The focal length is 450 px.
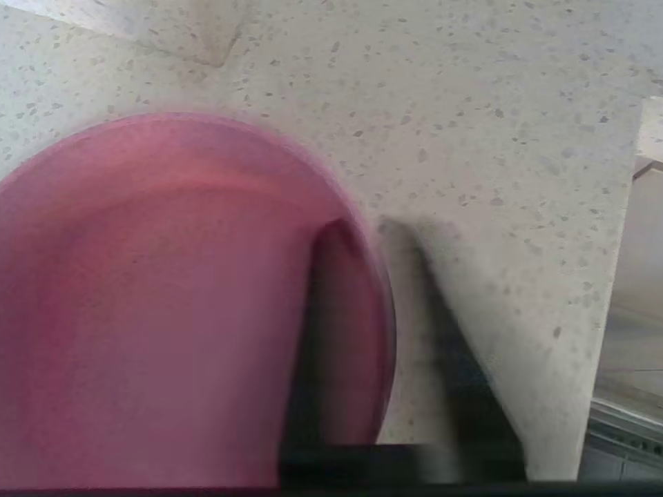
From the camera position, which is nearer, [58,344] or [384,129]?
[58,344]

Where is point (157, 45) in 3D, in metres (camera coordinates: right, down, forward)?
(-0.081, -0.095, 0.209)

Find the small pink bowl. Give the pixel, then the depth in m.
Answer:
[125, 311], 0.148 m

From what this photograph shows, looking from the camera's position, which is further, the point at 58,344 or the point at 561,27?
the point at 561,27

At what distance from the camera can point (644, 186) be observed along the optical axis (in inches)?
10.23

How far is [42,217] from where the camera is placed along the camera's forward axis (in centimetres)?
14.7

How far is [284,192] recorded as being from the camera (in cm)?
15.2

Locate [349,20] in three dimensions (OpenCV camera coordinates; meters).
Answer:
(0.008, -0.109, 0.217)

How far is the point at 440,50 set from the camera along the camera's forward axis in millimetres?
211

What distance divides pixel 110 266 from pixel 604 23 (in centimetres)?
24.2

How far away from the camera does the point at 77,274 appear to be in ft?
0.491

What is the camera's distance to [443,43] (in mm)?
213

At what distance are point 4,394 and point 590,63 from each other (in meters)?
0.265

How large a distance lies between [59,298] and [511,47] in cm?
21.6

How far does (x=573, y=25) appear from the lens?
0.703 feet

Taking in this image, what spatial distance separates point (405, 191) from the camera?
18.9 centimetres

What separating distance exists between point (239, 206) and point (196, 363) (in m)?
0.054

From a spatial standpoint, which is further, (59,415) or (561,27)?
(561,27)
